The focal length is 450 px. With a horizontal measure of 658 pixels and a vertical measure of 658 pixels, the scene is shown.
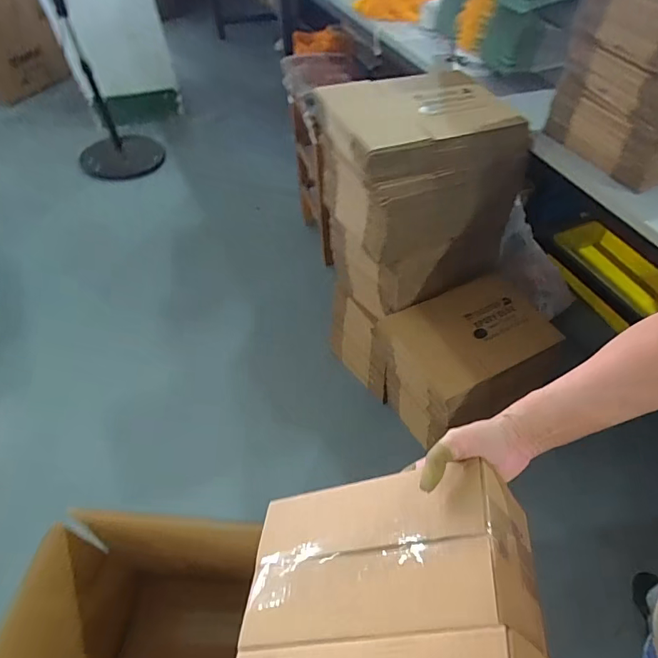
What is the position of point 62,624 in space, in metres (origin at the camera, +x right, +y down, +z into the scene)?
(-0.353, 0.405, 0.629)

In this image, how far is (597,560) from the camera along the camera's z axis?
1050 mm

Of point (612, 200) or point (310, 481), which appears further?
point (310, 481)

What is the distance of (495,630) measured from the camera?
0.302 m

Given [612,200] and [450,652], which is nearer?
[450,652]

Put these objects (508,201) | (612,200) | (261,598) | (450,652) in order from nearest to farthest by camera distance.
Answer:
(450,652) < (261,598) < (612,200) < (508,201)

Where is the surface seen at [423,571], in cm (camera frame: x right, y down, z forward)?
(8.3, 21.4, 36.1)

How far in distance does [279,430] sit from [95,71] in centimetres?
179.8

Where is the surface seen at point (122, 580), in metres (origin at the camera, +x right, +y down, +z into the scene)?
(-0.353, 0.447, 0.807)

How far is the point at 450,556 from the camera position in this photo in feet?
1.171

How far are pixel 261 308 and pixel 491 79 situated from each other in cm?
119.8

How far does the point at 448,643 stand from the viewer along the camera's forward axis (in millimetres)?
315

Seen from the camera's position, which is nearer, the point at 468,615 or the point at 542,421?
the point at 468,615

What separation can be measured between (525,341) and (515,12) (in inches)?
30.33

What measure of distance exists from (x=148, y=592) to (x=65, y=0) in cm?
224.5

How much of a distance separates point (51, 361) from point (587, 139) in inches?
77.84

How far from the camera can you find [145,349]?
1907 millimetres

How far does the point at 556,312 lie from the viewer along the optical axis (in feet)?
5.060

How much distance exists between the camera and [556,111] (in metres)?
0.947

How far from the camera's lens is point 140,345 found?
190.0 centimetres

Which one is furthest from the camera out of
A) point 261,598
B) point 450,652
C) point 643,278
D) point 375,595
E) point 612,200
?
point 643,278

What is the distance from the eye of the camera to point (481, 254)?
121.2cm

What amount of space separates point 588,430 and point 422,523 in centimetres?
18.7
